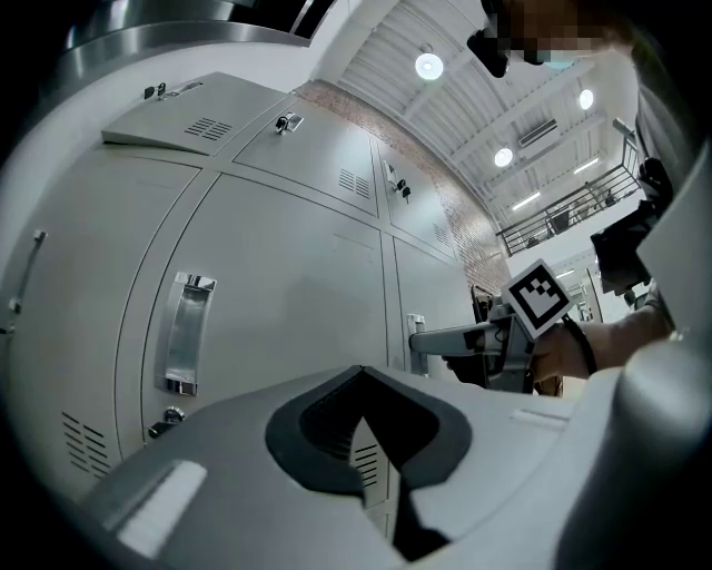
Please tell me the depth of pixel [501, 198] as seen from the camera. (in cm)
444.8 cm
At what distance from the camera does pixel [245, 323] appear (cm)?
13.6 cm
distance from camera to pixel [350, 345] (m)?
0.186 m
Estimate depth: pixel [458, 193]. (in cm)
282.6 cm
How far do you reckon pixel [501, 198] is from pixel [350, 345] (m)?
7.230 m
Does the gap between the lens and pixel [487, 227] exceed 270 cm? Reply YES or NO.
YES
